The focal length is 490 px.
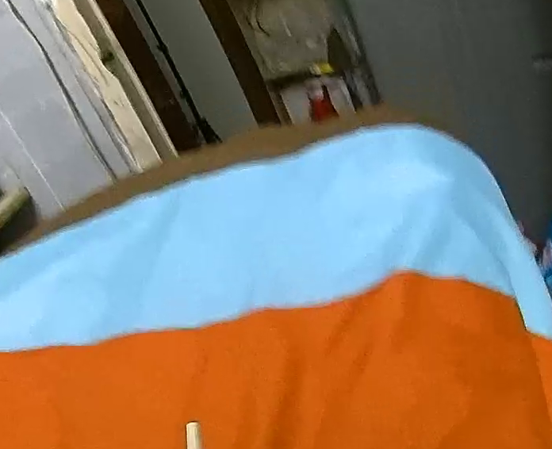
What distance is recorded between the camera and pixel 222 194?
1.144 feet

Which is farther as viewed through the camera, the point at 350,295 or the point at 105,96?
the point at 105,96

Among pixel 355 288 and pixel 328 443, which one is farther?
pixel 355 288

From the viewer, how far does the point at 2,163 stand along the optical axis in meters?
0.74

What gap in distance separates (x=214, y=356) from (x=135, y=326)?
2.68 inches

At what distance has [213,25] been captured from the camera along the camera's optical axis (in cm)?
176.1

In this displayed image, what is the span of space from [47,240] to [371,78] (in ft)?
2.55

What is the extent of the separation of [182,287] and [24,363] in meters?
0.12

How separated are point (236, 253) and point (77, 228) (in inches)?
7.61

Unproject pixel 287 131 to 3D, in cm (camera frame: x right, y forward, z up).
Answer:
(1.1, 40.3, 7.8)

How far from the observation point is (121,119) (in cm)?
70.0

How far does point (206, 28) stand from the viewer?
1.77 meters

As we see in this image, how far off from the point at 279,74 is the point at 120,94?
1.31 m

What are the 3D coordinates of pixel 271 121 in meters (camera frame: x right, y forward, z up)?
(-0.008, 1.982, 0.424)

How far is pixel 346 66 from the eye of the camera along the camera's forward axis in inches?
59.28

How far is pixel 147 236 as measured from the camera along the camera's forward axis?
13.52 inches

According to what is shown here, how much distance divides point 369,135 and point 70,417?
10.46 inches

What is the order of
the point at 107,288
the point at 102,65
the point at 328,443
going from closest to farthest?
1. the point at 328,443
2. the point at 107,288
3. the point at 102,65

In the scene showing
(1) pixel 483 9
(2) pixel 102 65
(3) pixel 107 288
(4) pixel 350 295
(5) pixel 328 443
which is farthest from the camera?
(1) pixel 483 9

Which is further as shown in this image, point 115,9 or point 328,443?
point 115,9

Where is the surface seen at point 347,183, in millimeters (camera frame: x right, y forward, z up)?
(45, 307, 27)

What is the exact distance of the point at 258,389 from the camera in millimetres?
205

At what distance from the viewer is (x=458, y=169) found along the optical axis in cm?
29.8
